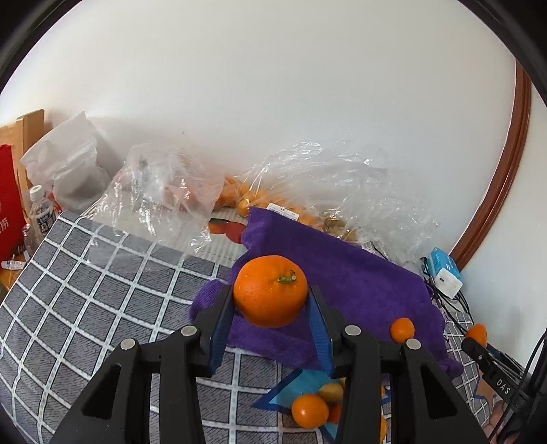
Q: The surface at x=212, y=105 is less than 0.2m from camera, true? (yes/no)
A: No
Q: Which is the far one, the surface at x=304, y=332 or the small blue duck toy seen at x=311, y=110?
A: Not in view
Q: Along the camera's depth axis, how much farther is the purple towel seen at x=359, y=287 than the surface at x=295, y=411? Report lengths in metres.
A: 0.18
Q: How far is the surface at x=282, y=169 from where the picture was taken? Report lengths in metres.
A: 0.38
